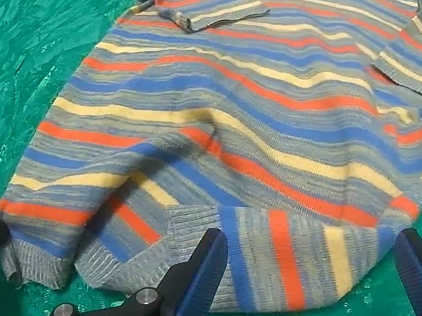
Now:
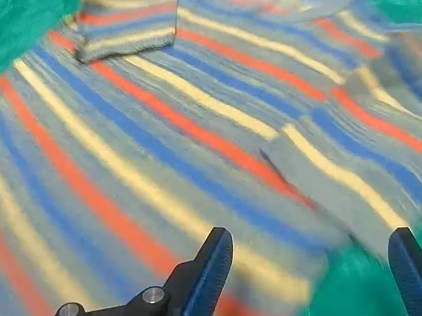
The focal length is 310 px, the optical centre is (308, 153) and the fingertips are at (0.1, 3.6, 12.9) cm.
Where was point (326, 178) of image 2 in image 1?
[418, 80]
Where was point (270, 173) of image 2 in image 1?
[384, 79]
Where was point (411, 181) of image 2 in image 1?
out of view
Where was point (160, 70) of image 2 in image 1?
[279, 25]
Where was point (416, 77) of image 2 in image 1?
out of view
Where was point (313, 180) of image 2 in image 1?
[409, 81]
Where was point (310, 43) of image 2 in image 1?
[368, 6]
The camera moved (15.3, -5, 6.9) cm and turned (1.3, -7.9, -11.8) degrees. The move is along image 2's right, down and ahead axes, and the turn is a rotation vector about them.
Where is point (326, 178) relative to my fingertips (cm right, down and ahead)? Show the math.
Same point in image 1: (418, 80)
Lens distortion: too large to triangulate
Depth by eye ≈ 19.7 cm
Right of the camera = (x − centre x) × depth ÷ focal length = (326 − 308) × 19.7 ÷ 310 = 1.1 cm
Down from the camera = (y − centre y) × depth ÷ focal length = (178 − 153) × 19.7 ÷ 310 = 1.6 cm
From the fingertips = (right, down, depth) − fingertips = (1.1, 1.6, 19.7) − (0.1, 3.6, 12.9) = (1.0, -2.0, 6.8) cm
Between the fingers? no
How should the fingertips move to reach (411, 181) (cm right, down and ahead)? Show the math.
Same point in image 1: out of view, so can't triangulate
Depth by eye ≈ 20.0 cm
Right of the camera ≈ 6.9 cm
Down from the camera ≈ 1.9 cm
From the fingertips = (right, down, depth) − fingertips = (6.9, 1.9, 20.0) − (0.1, 3.6, 12.9) = (6.8, -1.7, 7.1) cm
Between the fingers? no
